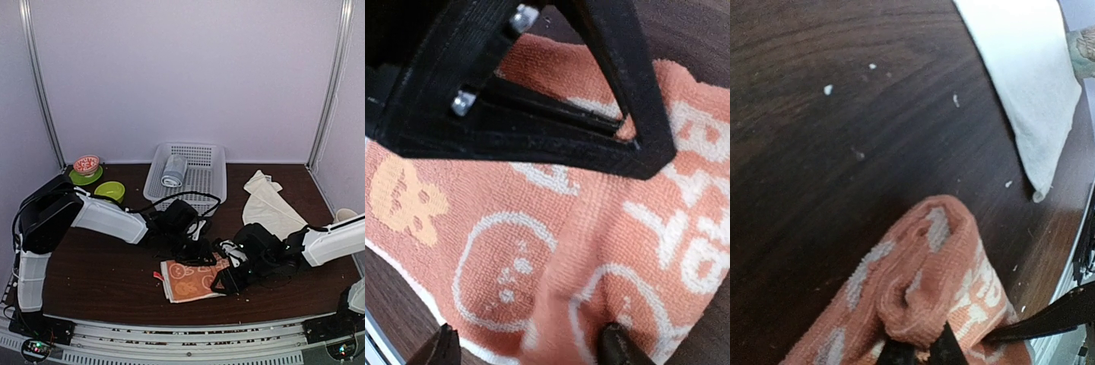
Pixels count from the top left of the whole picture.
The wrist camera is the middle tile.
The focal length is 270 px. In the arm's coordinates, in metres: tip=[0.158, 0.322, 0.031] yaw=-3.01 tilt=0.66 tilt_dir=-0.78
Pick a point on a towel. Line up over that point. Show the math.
Towel: at (496, 242)
Where the gripper would land: (528, 338)
Gap right in the picture ≈ -0.008 m
Gap up in the picture ≈ 0.037 m
Picture right, in the arm's axes = (cos(yaw), sin(yaw)) = (cos(-3.01), sin(-3.01)) = (-0.991, -0.131)
Picture up, in the arm's axes = (-sin(yaw), cos(yaw)) = (0.131, -0.991)
Move = gap right × picture right + gap up × picture up = -0.008 × (-0.991, -0.131) + 0.037 × (0.131, -0.991) = (0.013, -0.036) m
Goal = tip + move = (0.158, 0.322) + (0.013, -0.036) = (0.171, 0.286) m
Length of the move = √(0.013² + (-0.036)²) = 0.038 m
Lined up to begin with (within 0.02 m)? 0.038 ≥ 0.02, so no
